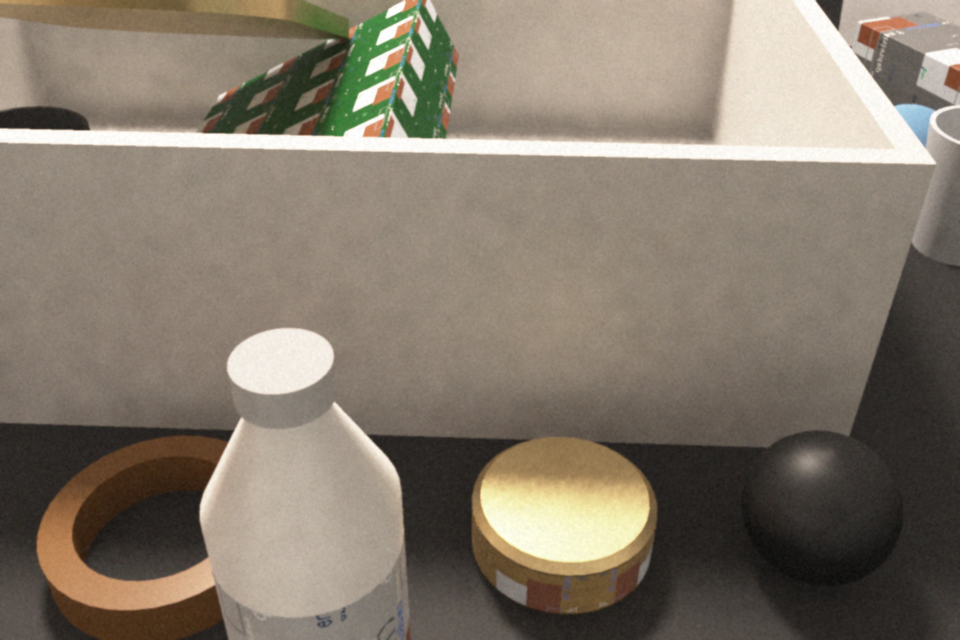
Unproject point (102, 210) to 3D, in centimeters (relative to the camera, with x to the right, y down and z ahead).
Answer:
(-17.5, -5.1, 44.2)

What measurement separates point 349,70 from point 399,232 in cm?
23.5

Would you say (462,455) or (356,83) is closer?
(462,455)

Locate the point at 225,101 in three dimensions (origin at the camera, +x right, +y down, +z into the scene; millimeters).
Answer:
(-196, -168, 734)

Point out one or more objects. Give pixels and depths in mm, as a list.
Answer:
- bottle (302,505): 278 mm
- can (563,525): 423 mm

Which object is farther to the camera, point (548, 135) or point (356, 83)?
point (548, 135)

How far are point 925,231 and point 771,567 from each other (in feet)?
1.068

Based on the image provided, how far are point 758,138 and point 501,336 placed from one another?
11.46 inches

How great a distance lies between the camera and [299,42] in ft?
2.592

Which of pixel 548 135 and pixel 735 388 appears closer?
pixel 735 388

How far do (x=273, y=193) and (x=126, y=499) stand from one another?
0.172m

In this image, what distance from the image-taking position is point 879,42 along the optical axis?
0.818 m

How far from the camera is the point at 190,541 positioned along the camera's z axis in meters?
0.459

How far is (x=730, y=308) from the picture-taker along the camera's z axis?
460mm

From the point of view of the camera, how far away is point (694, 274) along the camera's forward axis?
0.450m

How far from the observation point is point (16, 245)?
0.456 m

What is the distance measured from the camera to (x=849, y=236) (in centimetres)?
43.4

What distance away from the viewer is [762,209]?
0.428m
